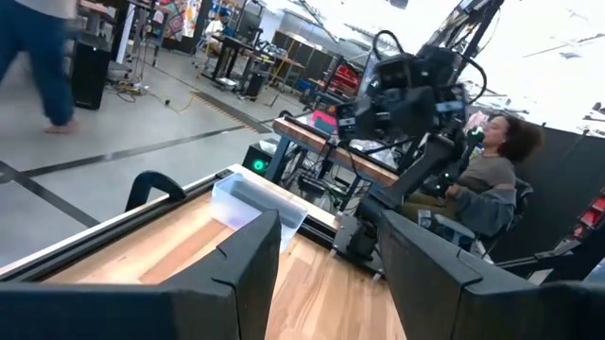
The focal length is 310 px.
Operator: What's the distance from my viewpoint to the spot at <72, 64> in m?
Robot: In camera coordinates, the spot at <72, 64> has a depth of 2.69 meters.
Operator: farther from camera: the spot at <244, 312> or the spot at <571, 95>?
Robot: Comparing the spot at <571, 95> and the spot at <244, 312>, the more distant object is the spot at <571, 95>.
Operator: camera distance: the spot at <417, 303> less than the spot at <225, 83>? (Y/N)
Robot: Y.
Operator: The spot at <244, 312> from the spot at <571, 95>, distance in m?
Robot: Between the spot at <244, 312> and the spot at <571, 95>, the distance is 5.55 meters.
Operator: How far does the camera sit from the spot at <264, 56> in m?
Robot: The camera depth at the spot at <264, 56> is 5.54 meters.
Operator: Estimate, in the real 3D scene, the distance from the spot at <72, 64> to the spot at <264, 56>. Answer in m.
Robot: The estimated distance from the spot at <264, 56> to the spot at <72, 64> is 3.35 meters.
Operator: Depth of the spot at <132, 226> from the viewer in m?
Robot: From the viewpoint of this photo, the spot at <132, 226> is 0.48 meters away.
